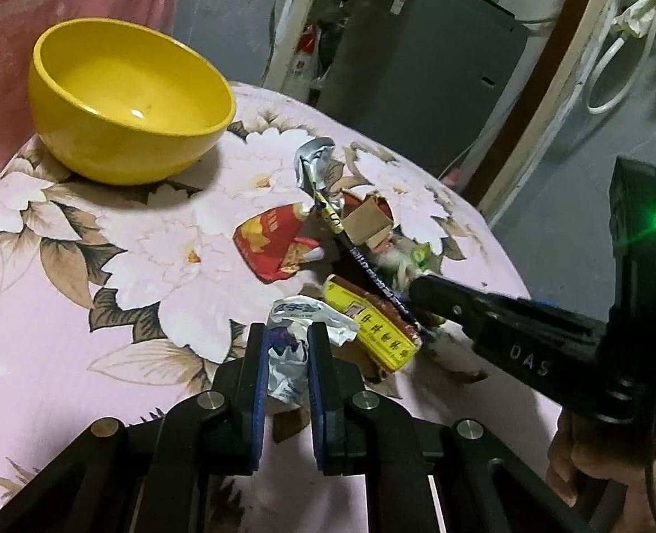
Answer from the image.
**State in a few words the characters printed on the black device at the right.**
"0A4S" or "04AS", in white

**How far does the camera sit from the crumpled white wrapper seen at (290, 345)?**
About 0.123 metres from the camera.

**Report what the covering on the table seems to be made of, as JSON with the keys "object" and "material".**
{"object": "table covering", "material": "fabric or vinyl"}

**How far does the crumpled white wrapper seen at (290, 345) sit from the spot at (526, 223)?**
Approximately 1.045 metres.

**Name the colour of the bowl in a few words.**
bright yellow

